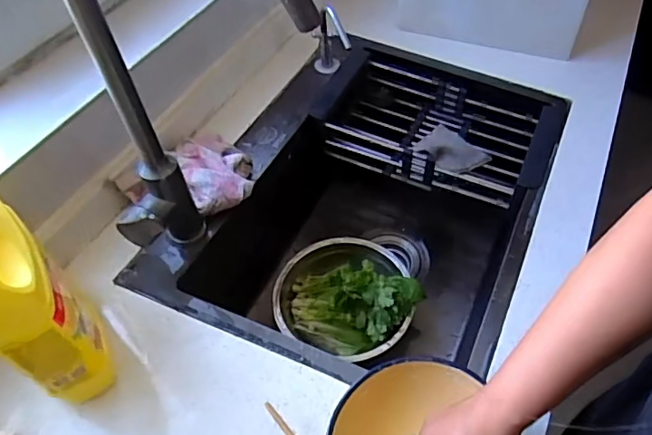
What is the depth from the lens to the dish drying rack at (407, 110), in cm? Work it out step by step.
Opposite edges: (318, 94), (552, 161)
True size across the view ~ 40.7 cm
Size in the image = sqrt((552 - 318)**2 + (161 - 94)**2) = 243 px
Focal length ~ 520 px
Distance from the camera = focal length * true size / size in the image = 520 * 40.7 / 243 = 87.1 cm
